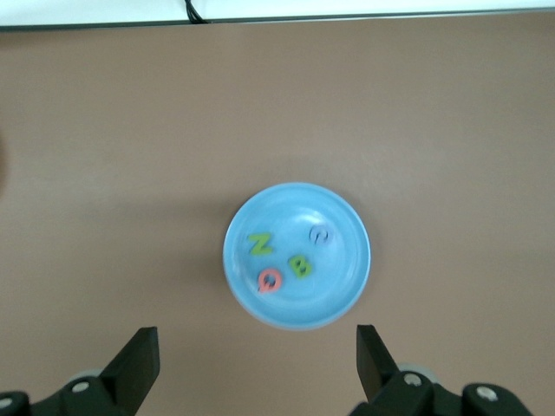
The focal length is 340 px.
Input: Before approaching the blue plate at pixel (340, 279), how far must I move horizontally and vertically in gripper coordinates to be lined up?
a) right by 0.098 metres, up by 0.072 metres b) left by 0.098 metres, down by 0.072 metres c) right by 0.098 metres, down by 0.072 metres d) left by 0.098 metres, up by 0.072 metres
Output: c
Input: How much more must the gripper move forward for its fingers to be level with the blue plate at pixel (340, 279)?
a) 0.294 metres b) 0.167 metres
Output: a
